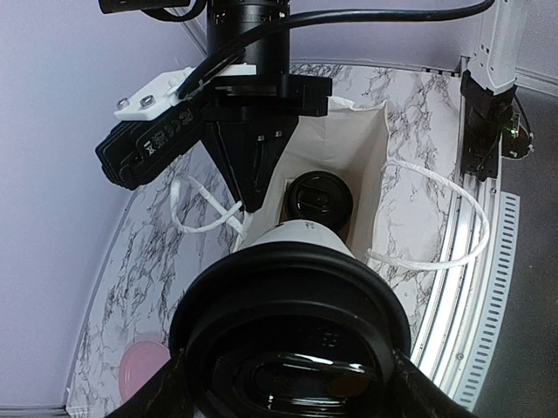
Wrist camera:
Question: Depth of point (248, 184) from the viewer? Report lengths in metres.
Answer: roughly 0.208 metres

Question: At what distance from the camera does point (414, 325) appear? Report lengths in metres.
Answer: roughly 0.388 metres

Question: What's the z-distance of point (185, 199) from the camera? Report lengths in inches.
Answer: roughly 24.9 inches

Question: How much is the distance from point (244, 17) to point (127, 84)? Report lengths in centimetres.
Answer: roughly 64.6 centimetres

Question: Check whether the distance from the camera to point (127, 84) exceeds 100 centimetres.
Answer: no

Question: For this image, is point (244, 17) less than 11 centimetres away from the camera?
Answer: no

